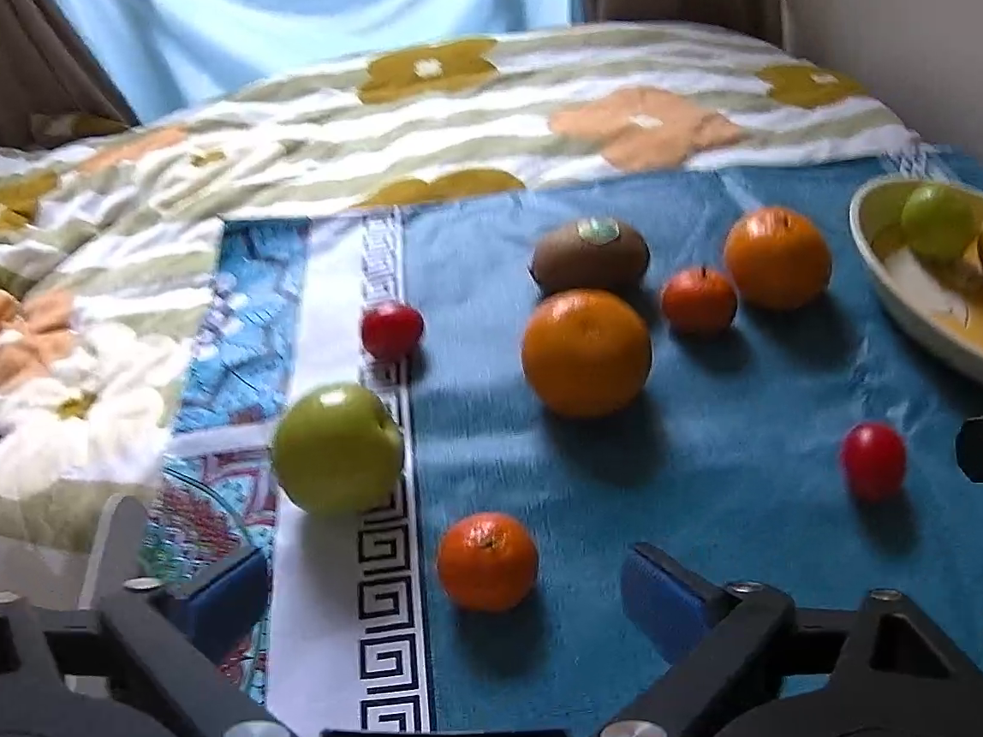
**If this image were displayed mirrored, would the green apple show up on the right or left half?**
right

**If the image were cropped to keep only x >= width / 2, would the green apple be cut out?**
yes

